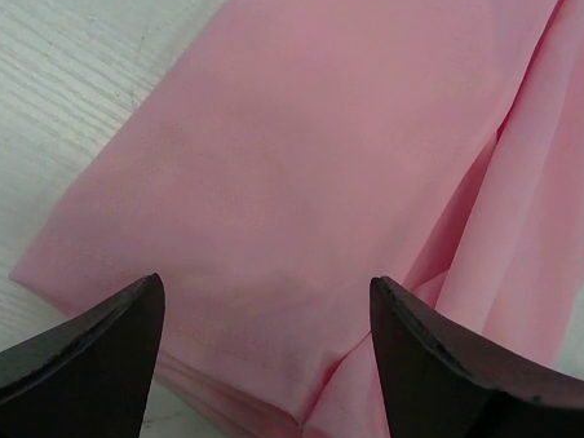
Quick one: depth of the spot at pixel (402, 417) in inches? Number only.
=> 4.1
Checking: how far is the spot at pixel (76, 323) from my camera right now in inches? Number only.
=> 4.0
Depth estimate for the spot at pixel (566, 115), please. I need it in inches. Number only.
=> 9.6
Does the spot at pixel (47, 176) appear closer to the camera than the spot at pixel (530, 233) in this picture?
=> Yes.
